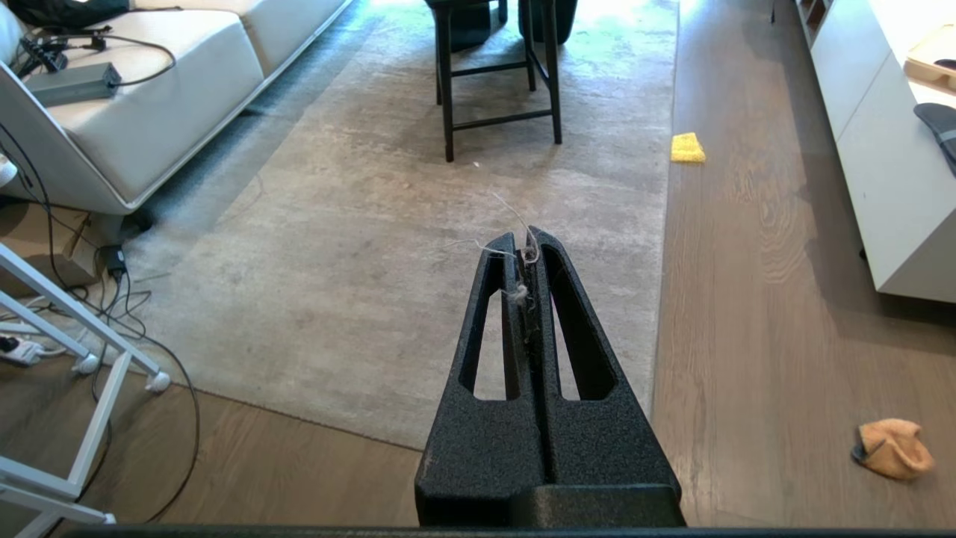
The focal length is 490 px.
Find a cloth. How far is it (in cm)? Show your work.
Position in the image: (892, 447)
Edge pixels: (893, 418), (893, 479)
Size in the image = 479 − 418 = 61 px
Actual size ≈ 12.0 cm
Distance from the camera = focal length × actual size / size in the image = 490 × 12.0 / 61 = 96.4 cm
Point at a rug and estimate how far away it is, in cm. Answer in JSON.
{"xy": [388, 246], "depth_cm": 149.4}
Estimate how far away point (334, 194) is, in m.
1.66
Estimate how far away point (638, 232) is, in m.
1.45
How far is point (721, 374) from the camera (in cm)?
115.6
